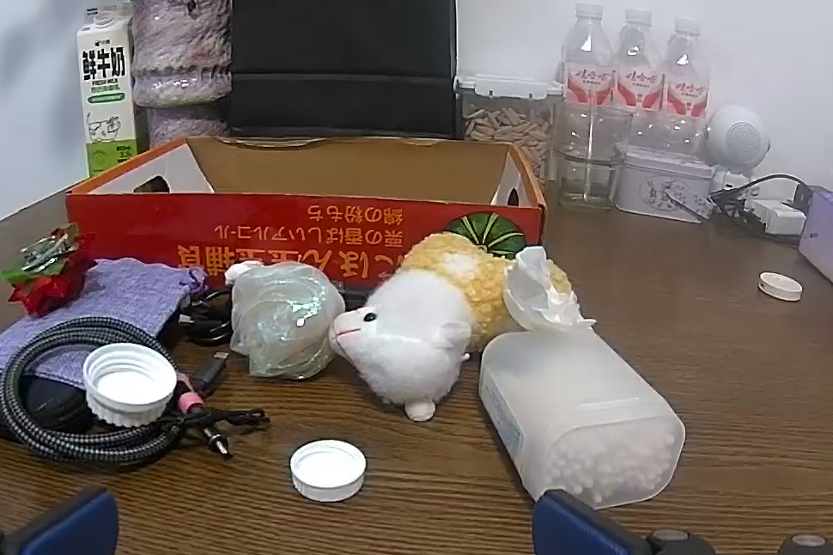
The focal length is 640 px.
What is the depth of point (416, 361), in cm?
28.4
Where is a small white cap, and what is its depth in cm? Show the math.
Pixel: (328, 467)
Opposite edges: (291, 471), (364, 471)
Size in the image = 364 - 291 = 73 px
Physical size ~ 3.0 cm
Depth = focal length * physical size / size in the image = 640 * 3.0 / 73 = 26.3 cm
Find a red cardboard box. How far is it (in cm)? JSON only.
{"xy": [343, 208], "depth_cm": 38.0}
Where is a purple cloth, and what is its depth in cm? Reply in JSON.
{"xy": [137, 293], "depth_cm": 36.0}
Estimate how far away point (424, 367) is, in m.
0.285
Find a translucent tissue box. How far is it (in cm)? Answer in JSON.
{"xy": [581, 425], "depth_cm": 22.2}
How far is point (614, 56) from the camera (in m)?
0.649
